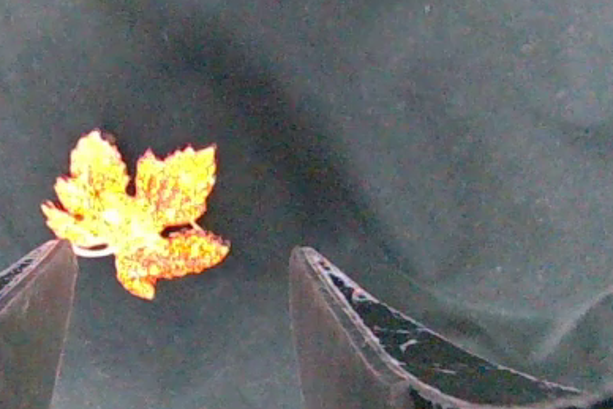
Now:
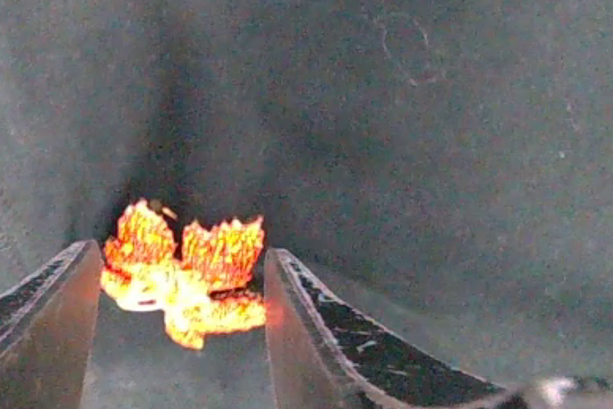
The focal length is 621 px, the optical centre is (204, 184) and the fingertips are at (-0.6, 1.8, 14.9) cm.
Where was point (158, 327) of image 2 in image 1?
[110, 274]
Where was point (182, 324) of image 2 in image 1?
[135, 269]
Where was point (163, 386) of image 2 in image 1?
[121, 339]
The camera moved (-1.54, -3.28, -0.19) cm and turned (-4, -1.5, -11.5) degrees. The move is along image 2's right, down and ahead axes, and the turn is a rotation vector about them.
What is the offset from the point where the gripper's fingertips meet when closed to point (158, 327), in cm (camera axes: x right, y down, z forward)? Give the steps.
Same point in image 1: (110, 274)
Lens distortion: small
Corrected for the turn = (110, 274) rotated by (4, 1.5, 11.5) degrees = (115, 211)
Parallax in y = 211 - 327 = -116 px
Pixels from centre = 211 - 184 = 27 px
Depth = (focal length * move down - pixels from centre * move ahead) / parallax = (621 * (-3.28) - 27 * (-0.19)) / (-116) = (-2036.88 - (-5.13)) / (-116) = -2031.75 / (-116) = 17.5 cm
Right of the camera = (x - centre x) * depth / focal length = (158 - 204) * 17.5 / 621 = -1.3 cm
Down from the camera = (y - centre y) * depth / focal length = (327 - 184) * 17.5 / 621 = 4.0 cm
From the fingertips = (right, down, depth) - fingertips = (-1.3, 4.0, 17.5) - (-0.6, 1.8, 14.9) = (-0.7, 2.2, 2.6) cm
Would closing now pinch that exact spot? no
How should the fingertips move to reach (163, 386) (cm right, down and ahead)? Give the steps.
Same point in image 1: (121, 339)
Lens distortion: small
Corrected for the turn = (121, 339) rotated by (4, 1.5, 11.5) degrees = (114, 276)
Parallax in y = 276 - 386 = -110 px
Pixels from centre = 276 - 184 = 92 px
Depth = (focal length * move down - pixels from centre * move ahead) / parallax = (621 * (-3.28) - 92 * (-0.19)) / (-110) = (-2036.88 - (-17.48)) / (-110) = -2019.4 / (-110) = 18.4 cm
Right of the camera = (x - centre x) * depth / focal length = (163 - 204) * 18.4 / 621 = -1.2 cm
Down from the camera = (y - centre y) * depth / focal length = (386 - 184) * 18.4 / 621 = 6.0 cm
From the fingertips = (right, down, depth) - fingertips = (-1.2, 6.0, 18.4) - (-0.6, 1.8, 14.9) = (-0.6, 4.2, 3.5) cm
Would closing now pinch that exact spot? no
